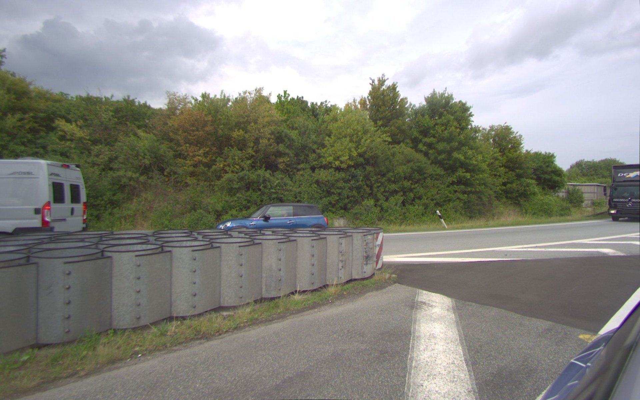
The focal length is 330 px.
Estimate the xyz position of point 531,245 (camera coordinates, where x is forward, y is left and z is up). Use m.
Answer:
(10.26, -6.70, -1.47)

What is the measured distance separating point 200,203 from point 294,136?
24.9ft

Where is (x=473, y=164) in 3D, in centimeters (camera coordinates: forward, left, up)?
(2280, -1090, 211)

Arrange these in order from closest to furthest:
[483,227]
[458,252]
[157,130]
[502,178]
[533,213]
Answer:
[458,252]
[483,227]
[157,130]
[533,213]
[502,178]

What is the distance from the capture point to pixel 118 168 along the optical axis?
61.4 ft

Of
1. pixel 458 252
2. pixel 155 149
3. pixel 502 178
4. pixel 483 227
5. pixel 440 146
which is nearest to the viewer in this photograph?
pixel 458 252

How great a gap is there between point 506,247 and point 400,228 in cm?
696

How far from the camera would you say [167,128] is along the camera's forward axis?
20.2m

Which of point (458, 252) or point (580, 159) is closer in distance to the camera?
point (458, 252)

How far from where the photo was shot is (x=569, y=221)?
67.3 ft

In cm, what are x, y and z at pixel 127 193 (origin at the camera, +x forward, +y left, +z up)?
(1838, 1046, 15)

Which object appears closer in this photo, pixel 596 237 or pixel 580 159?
pixel 596 237

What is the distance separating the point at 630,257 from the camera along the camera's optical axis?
8109mm

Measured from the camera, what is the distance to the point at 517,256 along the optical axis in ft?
27.4

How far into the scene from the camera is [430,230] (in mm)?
16168

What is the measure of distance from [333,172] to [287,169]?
291 centimetres

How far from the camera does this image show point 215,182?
18.7m

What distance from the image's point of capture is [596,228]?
16.0 meters

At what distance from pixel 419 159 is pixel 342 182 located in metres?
5.66

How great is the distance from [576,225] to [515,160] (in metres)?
12.3

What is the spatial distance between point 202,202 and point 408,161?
12.7 metres

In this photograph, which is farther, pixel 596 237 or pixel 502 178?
pixel 502 178

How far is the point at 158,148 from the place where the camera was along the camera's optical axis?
62.5 ft
